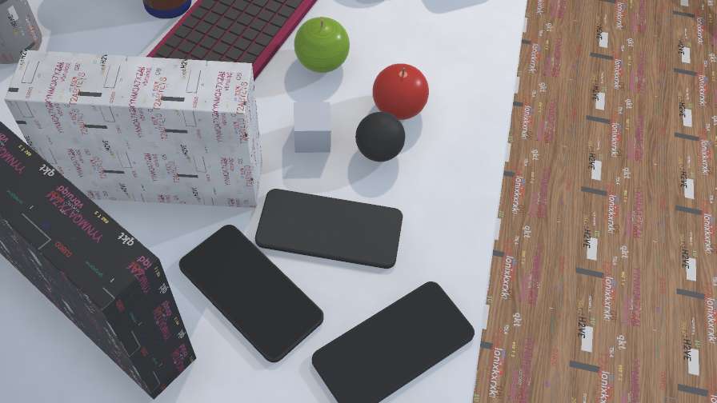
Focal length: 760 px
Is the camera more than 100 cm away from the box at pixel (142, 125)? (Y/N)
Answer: N
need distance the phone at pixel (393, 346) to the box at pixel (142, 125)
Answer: Approx. 32.3 cm
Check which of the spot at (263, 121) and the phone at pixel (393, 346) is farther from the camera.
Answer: The spot at (263, 121)
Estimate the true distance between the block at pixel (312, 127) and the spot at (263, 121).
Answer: Approx. 8.2 cm
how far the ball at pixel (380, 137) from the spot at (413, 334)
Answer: Approx. 22.0 cm
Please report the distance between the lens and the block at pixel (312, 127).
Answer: Approx. 84.9 cm
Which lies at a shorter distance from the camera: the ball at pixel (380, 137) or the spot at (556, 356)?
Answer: The ball at pixel (380, 137)
